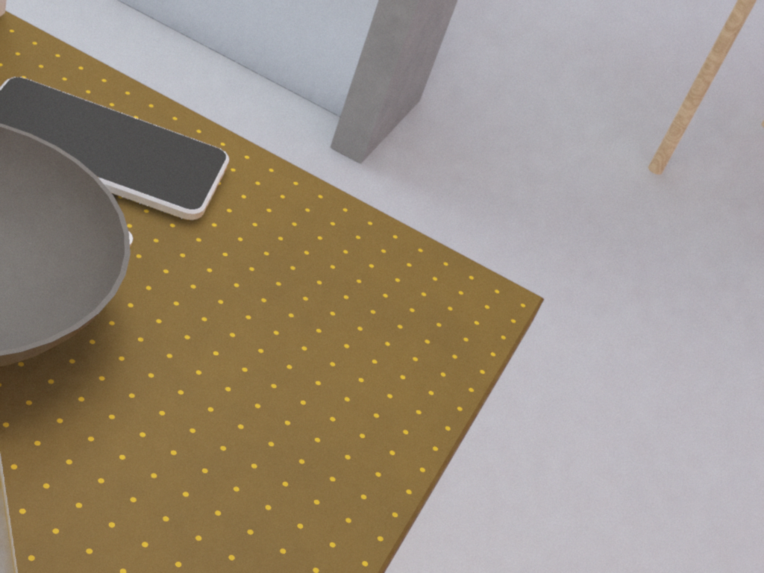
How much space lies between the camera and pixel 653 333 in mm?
1999

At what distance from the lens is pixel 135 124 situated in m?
0.862

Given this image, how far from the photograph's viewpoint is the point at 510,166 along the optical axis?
2.219 m

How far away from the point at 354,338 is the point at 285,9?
1.407m

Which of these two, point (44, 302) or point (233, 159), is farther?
point (233, 159)

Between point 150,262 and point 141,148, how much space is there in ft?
0.321

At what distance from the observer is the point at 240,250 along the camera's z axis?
81.9 cm

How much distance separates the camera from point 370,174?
6.842ft

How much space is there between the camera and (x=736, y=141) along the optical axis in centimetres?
250.6

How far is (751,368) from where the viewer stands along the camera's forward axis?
200.6 cm

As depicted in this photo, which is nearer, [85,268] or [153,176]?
[85,268]

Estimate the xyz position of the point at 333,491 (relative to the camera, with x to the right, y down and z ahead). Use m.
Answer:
(-0.026, 0.110, 0.699)

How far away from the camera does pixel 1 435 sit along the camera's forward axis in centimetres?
66.3

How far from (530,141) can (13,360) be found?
5.679 ft

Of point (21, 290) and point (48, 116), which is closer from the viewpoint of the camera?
point (21, 290)

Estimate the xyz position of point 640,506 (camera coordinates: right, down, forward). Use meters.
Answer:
(0.341, 0.290, 1.721)

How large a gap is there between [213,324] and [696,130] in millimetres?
1893

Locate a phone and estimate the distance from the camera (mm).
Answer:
(119,148), 840 mm
